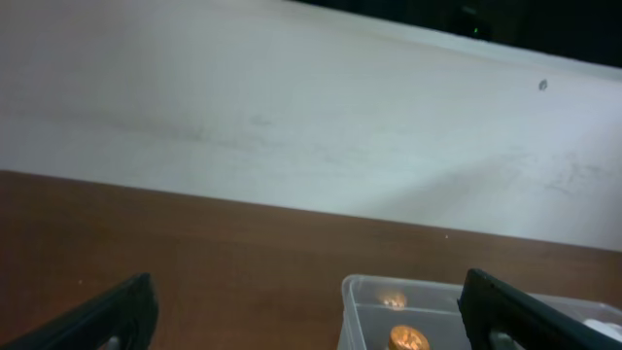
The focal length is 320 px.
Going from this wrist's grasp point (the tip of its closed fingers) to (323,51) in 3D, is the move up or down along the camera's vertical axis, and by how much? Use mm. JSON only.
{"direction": "up", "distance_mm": 265}

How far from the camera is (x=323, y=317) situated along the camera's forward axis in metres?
0.397

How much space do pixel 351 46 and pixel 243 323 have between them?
0.492 m

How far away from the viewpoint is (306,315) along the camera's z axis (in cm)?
39.5

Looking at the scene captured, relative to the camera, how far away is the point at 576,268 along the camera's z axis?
0.649m

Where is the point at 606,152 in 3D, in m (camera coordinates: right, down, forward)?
(0.654, -0.053, 0.695)

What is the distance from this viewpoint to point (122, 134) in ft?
1.993

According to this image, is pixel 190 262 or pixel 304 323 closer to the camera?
pixel 304 323

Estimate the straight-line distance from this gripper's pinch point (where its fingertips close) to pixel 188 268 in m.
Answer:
0.396

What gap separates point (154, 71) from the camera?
0.575 m

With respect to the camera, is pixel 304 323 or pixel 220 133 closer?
pixel 304 323

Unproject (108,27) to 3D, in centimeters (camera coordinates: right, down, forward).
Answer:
(-35.8, -25.9, 54.6)

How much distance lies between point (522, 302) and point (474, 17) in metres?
0.654

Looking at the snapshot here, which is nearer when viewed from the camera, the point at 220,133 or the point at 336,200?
the point at 220,133

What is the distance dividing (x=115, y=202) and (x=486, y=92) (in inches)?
29.23

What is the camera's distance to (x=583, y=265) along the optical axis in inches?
26.36

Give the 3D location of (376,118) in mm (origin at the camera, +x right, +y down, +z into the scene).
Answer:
(128, -116, 633)

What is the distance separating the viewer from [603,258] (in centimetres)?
72.7

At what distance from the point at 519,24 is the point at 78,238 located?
0.833m

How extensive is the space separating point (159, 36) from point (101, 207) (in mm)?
318

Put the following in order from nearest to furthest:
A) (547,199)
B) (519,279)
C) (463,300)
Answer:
1. (463,300)
2. (519,279)
3. (547,199)

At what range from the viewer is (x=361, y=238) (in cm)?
61.1

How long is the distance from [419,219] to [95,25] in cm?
73.8

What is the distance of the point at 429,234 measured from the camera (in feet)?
2.226

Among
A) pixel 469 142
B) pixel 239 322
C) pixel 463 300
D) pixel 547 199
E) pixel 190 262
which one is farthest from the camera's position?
pixel 547 199

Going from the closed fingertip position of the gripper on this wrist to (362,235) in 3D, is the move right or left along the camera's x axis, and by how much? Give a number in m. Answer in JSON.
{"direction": "right", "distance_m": 0.099}

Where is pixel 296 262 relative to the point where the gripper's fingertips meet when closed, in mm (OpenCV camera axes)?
(-24, 103, 405)
